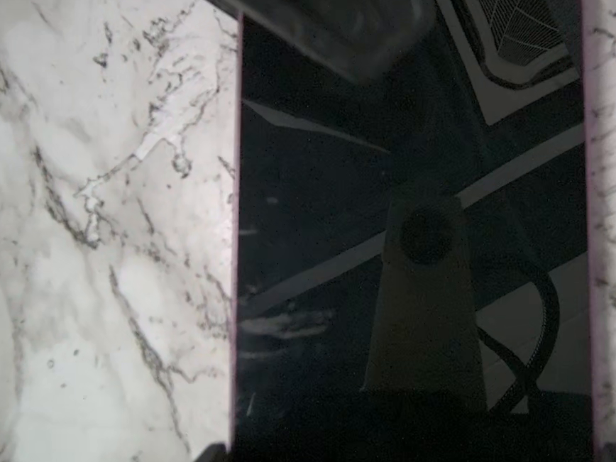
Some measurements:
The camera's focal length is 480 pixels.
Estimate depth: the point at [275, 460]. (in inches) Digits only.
3.7
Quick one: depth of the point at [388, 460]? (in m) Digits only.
0.089
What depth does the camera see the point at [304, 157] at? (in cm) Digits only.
9.8
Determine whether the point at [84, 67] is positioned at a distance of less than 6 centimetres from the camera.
no
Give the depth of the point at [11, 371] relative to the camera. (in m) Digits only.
0.148
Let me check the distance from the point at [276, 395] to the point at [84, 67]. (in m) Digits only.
0.103
